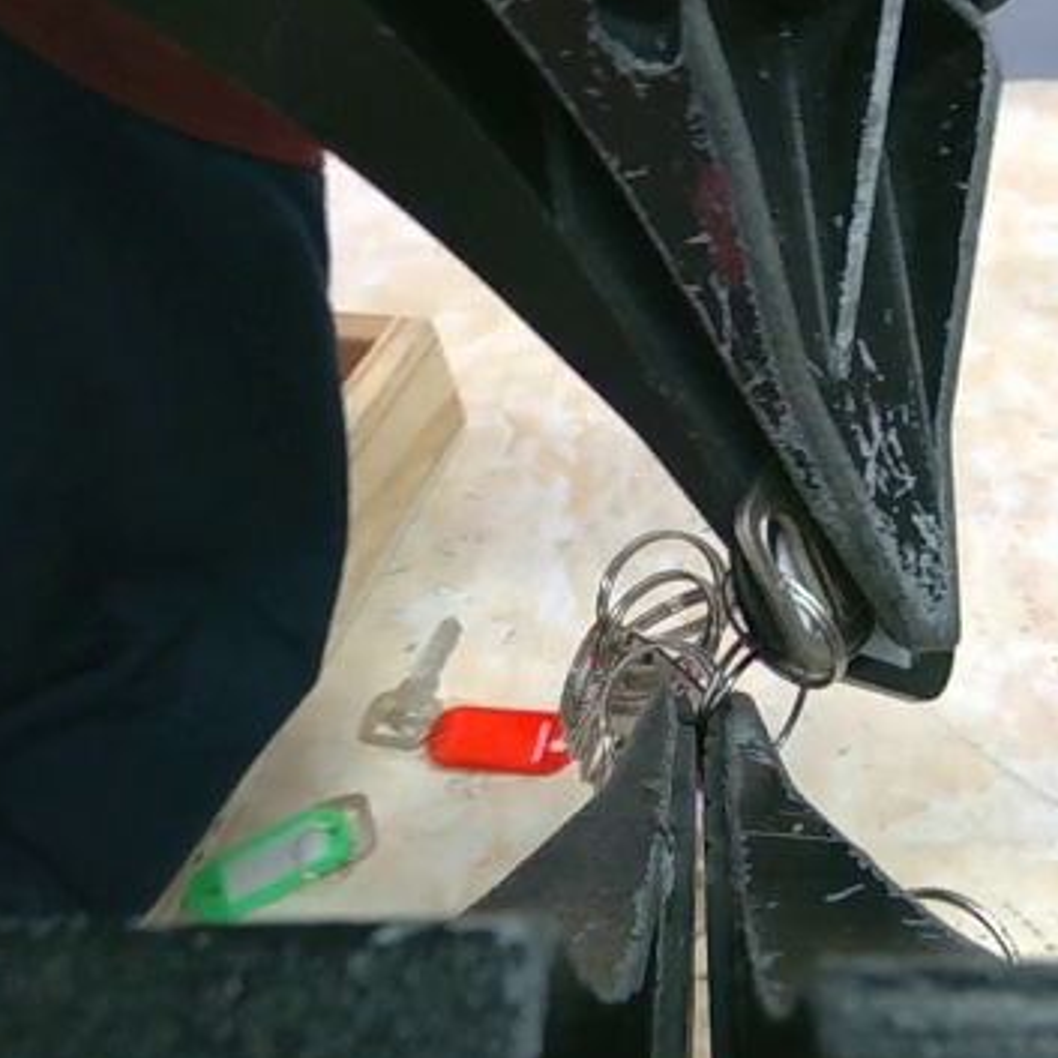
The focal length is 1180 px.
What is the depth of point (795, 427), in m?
0.124
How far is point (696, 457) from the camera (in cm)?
13.2
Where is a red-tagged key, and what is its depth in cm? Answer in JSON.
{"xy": [496, 738], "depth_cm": 36.0}
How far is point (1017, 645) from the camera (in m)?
0.363
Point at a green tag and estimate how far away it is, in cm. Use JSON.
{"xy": [277, 855], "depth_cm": 34.1}
